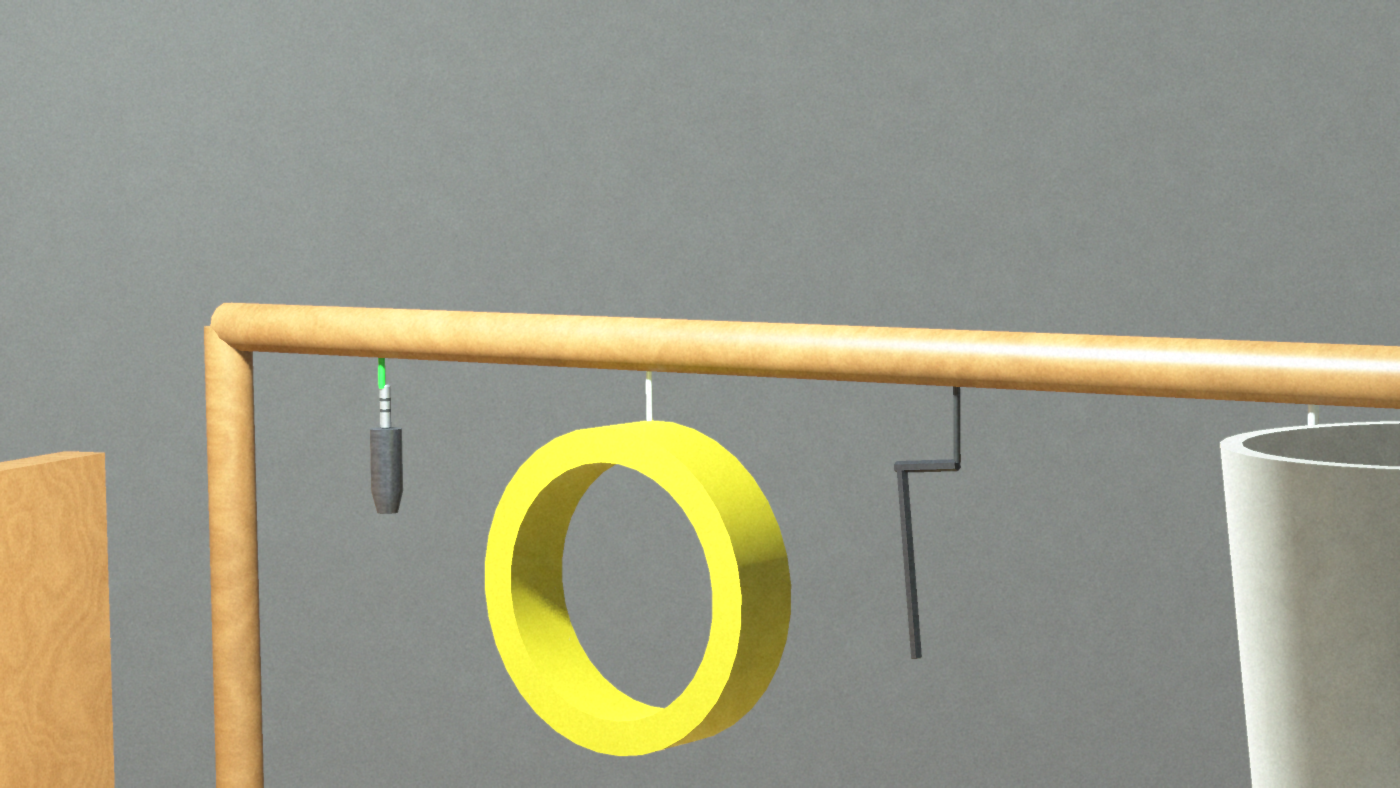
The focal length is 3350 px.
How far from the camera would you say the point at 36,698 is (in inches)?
54.40

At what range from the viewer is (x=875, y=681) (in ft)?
13.414

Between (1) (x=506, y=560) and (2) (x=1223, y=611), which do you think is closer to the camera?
(1) (x=506, y=560)

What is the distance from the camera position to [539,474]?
3.246 ft

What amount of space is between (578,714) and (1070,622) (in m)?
3.178

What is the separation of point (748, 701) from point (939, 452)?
3118 mm

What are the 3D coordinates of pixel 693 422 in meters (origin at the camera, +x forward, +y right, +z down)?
(4.026, -0.008, 0.034)

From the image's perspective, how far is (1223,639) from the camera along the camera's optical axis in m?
4.154

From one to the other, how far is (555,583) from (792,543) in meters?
3.048

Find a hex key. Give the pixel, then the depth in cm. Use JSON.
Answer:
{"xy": [908, 538], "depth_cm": 93.6}

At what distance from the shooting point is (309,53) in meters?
3.918

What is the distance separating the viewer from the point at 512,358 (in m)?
1.018

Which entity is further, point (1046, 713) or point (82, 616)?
point (1046, 713)

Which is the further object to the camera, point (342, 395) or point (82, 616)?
point (342, 395)

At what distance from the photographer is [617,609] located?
4.030 m

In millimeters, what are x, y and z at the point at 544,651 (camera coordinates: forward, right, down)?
(1003, -47, 77)

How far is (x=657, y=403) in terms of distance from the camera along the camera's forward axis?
13.180ft

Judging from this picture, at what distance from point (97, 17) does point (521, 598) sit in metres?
2.986
